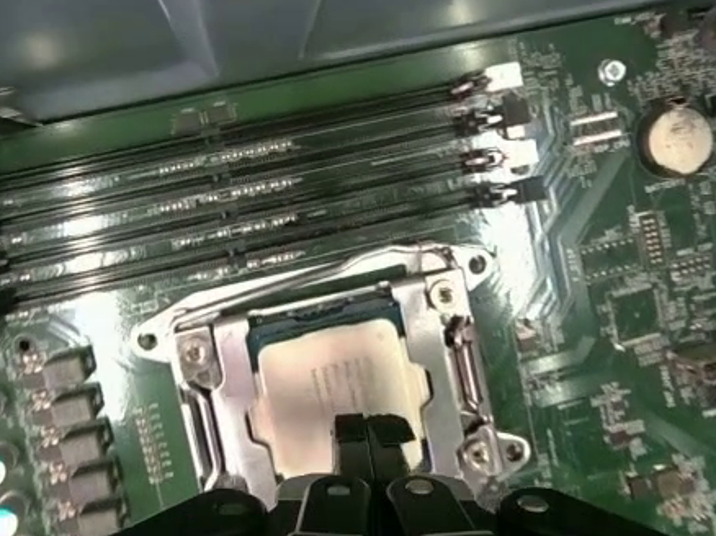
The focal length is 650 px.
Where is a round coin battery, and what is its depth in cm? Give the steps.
Pixel: (672, 138)
Endpoints: (646, 111), (702, 167)
Span in pixels = sqrt((702 - 646)^2 + (167 - 111)^2) = 79 px
Real span ≈ 2.3 cm
Depth = focal length * real span / span in pixels = 650 * 2.3 / 79 = 18.9 cm
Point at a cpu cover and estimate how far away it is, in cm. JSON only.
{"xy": [435, 335], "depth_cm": 17.8}
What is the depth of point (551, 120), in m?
0.189
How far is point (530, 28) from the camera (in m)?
0.189
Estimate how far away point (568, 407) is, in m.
0.190
